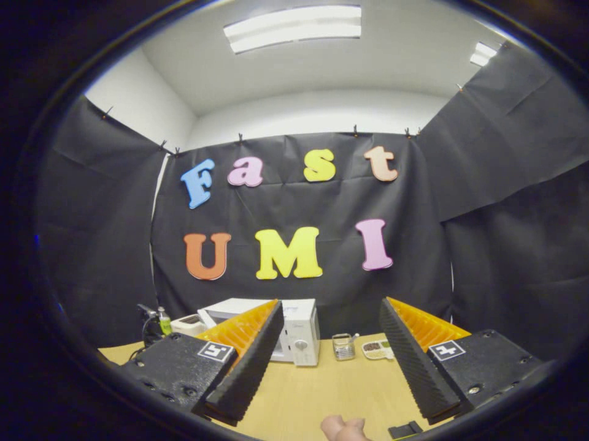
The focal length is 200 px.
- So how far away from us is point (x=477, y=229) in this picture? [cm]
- Approx. 60.6 cm
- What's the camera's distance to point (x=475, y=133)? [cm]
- Approx. 52.2 cm
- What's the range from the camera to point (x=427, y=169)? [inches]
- Approx. 39.4 in
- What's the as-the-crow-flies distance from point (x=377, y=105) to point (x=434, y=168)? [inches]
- Approx. 51.1 in
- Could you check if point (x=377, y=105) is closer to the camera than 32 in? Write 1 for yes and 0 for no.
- 0
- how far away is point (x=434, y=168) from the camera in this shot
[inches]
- Approx. 36.8 in
